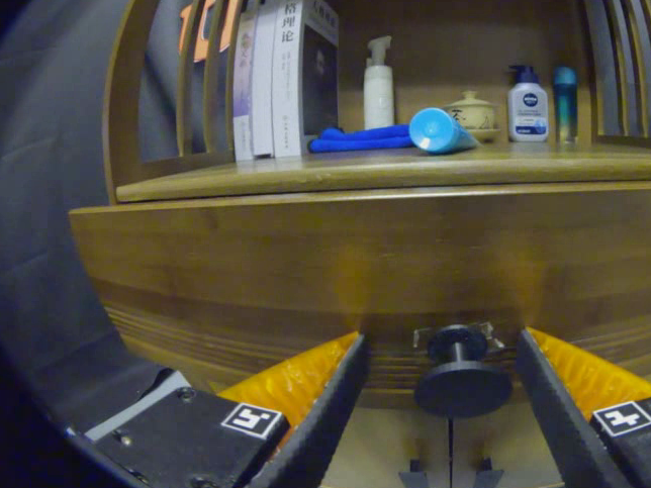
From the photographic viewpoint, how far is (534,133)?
36.8 cm

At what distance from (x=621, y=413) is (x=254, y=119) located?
1.439 feet

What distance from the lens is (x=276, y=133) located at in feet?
1.237

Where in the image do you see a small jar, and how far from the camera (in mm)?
(472, 113), 356 mm

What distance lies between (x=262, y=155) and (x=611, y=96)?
504 millimetres

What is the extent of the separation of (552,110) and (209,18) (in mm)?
545

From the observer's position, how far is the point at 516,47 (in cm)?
35.0

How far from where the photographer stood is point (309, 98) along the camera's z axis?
15.17 inches

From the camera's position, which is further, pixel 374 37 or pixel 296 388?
pixel 374 37

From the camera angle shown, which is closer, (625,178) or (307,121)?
(625,178)

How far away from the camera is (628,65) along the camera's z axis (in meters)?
0.216

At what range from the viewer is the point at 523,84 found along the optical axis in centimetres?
34.7

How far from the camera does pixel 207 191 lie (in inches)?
6.50

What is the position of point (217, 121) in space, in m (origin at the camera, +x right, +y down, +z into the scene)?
(-0.150, -0.164, 0.371)

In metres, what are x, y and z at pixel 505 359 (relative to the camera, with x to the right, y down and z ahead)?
(0.085, 0.071, 0.139)

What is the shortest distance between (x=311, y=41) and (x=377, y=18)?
0.522 ft

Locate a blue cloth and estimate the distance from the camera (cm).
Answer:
(360,135), 35.9 cm

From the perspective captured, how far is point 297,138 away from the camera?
37.1cm
